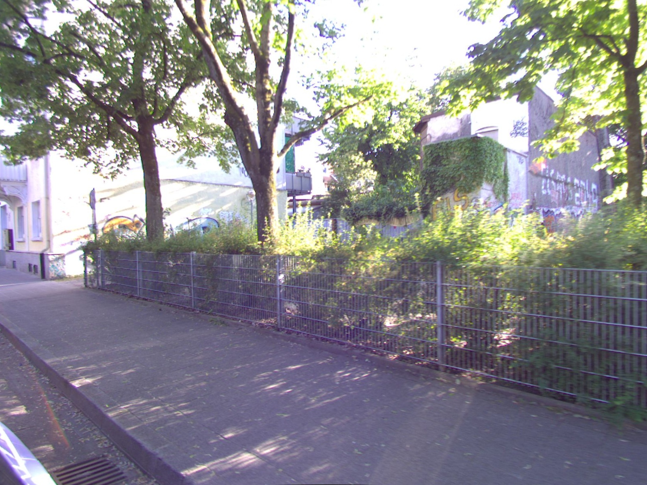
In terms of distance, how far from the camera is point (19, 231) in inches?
773

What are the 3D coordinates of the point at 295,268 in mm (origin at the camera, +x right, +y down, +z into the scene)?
(-380, 350, 5513)

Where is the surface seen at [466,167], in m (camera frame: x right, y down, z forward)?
(5.27, -2.68, 14.85)

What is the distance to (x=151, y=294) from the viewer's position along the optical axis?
961 cm

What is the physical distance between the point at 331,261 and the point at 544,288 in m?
2.83

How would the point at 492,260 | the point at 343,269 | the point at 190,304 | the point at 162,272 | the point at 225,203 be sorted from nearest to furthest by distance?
1. the point at 492,260
2. the point at 343,269
3. the point at 190,304
4. the point at 162,272
5. the point at 225,203

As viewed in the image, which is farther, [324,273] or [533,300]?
[324,273]

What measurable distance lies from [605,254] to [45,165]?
17464mm

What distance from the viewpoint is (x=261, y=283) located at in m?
6.54

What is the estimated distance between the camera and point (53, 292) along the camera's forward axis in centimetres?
1149

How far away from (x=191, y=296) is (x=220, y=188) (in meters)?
11.6

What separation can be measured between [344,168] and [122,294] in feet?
55.0

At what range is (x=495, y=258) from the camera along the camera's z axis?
3803 mm

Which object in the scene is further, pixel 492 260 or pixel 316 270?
pixel 316 270

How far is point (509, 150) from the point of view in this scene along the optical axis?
1676 cm

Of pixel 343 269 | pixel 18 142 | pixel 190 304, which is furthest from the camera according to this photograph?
pixel 18 142

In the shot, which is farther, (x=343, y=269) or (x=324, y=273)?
(x=324, y=273)

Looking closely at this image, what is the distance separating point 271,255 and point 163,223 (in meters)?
5.02

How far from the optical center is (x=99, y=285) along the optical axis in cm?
1142

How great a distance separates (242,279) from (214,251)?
0.86 m

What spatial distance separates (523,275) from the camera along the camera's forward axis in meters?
3.60

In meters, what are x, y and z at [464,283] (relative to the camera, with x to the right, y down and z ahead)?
(1.42, 0.40, 4.05)

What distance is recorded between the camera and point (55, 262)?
14716 millimetres
